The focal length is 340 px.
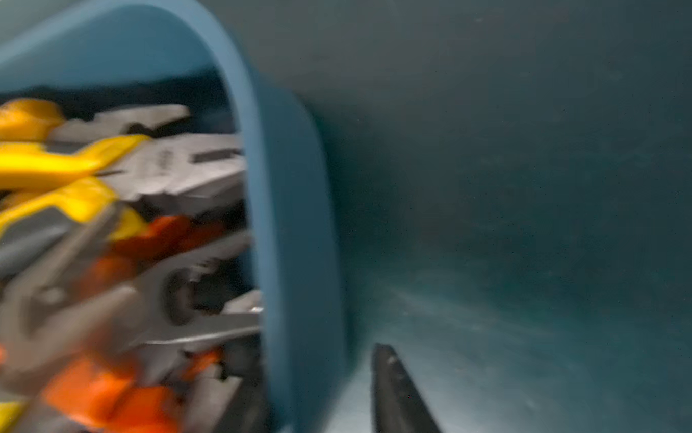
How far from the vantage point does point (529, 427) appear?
12.6 cm

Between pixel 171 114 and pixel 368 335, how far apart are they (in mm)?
118

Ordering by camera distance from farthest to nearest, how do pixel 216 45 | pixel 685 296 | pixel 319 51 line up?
pixel 319 51, pixel 685 296, pixel 216 45

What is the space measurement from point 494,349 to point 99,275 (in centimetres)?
13.1

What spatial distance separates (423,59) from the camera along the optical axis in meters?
0.129

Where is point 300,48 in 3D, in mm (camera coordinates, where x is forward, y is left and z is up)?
(146, 21, 71)

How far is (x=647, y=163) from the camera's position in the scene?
4.33 inches

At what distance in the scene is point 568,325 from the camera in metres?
0.120

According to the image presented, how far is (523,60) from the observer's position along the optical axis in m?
0.118

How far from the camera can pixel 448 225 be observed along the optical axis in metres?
0.130

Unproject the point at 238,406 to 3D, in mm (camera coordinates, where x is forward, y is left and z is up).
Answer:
(75, 23, -36)

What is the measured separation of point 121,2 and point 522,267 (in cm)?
14.7

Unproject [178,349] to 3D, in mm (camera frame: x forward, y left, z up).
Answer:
(103, 50, -36)

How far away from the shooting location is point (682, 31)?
10.4 centimetres

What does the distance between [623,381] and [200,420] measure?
126 millimetres

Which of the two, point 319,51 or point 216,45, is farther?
point 319,51

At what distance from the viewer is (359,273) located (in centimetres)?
14.2

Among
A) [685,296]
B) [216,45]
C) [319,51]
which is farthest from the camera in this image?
[319,51]

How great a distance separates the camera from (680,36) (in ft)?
0.343

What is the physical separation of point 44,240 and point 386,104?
0.123m

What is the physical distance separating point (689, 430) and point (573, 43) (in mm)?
111

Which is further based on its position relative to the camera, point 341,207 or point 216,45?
point 341,207

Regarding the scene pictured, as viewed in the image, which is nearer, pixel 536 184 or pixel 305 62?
pixel 536 184
